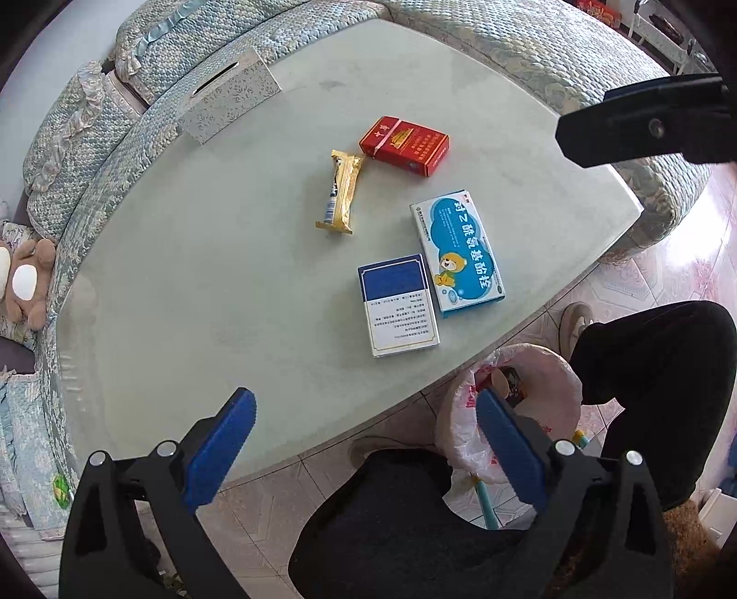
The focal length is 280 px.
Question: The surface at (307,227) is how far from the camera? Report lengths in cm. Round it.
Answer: The depth is 31 centimetres.

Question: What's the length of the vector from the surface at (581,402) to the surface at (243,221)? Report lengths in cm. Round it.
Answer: It comes to 75 centimetres.

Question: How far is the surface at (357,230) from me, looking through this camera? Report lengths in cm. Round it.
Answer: I'd say 29 centimetres.

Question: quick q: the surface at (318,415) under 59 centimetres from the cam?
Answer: yes

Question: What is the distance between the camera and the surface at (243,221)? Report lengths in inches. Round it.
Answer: It's 13 inches away.

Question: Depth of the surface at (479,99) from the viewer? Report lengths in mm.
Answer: The surface at (479,99) sits about 290 millimetres away.

